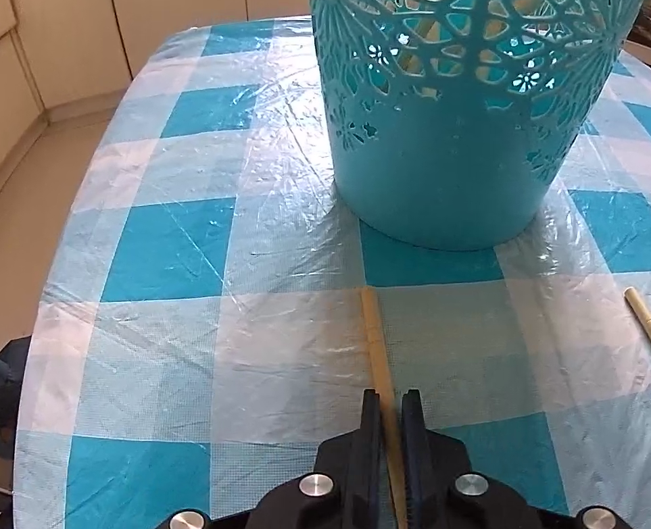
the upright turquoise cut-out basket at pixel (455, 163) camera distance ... 129 mm
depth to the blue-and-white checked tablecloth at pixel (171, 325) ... 151 mm
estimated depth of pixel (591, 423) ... 114 mm
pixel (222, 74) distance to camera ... 270 mm
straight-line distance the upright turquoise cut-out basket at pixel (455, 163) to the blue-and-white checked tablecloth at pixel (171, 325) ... 118 mm
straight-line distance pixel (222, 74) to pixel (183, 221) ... 145 mm
